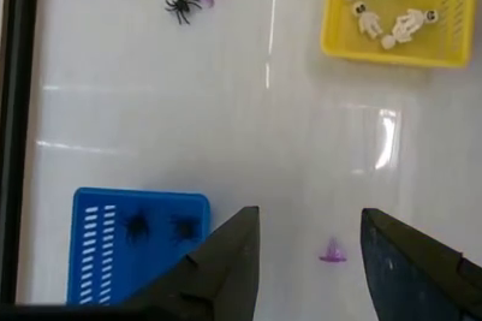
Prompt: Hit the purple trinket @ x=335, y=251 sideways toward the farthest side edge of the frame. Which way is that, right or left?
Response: left

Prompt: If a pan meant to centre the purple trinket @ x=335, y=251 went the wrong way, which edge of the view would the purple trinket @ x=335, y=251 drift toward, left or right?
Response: right

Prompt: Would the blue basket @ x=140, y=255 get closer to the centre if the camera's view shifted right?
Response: no

